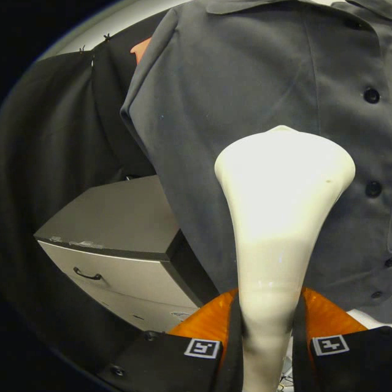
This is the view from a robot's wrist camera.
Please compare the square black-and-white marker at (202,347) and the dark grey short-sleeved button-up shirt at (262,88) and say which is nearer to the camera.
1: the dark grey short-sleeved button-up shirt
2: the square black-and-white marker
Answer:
2
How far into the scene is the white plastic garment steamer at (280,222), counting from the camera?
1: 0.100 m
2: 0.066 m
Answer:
1
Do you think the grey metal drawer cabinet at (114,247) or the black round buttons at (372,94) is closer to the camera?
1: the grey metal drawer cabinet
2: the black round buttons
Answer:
2
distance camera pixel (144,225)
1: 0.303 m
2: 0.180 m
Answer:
1
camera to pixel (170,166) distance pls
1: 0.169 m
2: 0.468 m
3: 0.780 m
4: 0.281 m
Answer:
1
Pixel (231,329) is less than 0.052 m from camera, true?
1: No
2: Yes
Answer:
1
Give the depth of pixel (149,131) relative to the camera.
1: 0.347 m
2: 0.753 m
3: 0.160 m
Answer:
3
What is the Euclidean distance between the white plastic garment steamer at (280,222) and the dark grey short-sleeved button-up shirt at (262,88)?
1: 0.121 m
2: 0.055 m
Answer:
1
